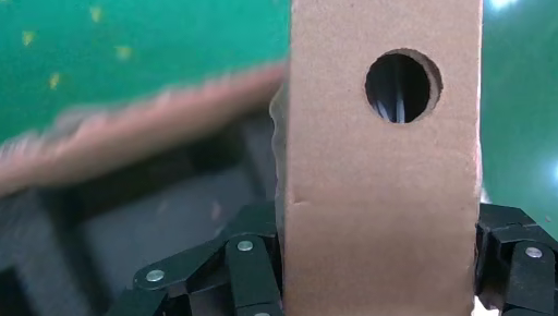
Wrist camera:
What's the camera depth reading for the spot at pixel (348,56), in inches? Leave out the unit.

4.6

Need depth of the spot at pixel (266,15) from the camera. Use inches. Leave out the unit.

24.1

Which is the closer of the two, the spot at pixel (390,277) or the spot at pixel (36,63)?

spot at pixel (390,277)

